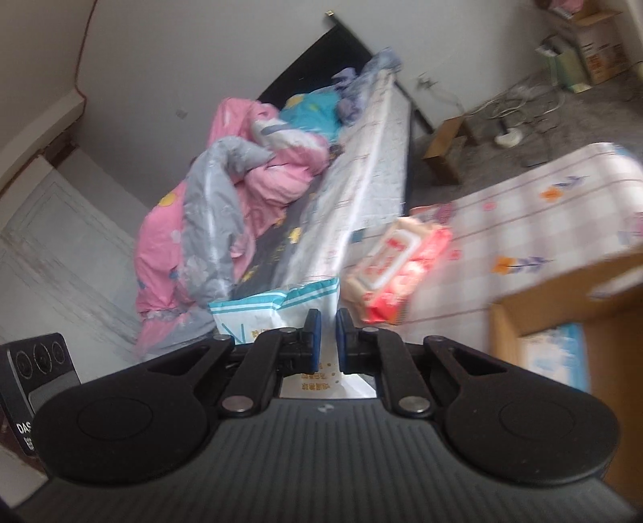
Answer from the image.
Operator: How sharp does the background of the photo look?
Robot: Somewhat soft and blurry
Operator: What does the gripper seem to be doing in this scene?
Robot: Handling a white and blue packet
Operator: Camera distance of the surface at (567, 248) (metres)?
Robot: 0.3
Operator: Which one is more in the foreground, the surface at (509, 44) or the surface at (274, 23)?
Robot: surface at (509, 44)
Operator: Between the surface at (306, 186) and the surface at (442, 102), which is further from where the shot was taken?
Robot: surface at (442, 102)
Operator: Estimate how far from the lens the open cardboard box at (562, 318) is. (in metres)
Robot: 0.2
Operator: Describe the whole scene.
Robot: A black two-fingered gripper is at a white and blue packet in a tilted view of a bedroom. Beyond it are a bed heaped with pink and grey bedding, a checked cloth with a red and white package on it, and an open cardboard box. More boxes and some tangled cables lie on the grey floor in the background.
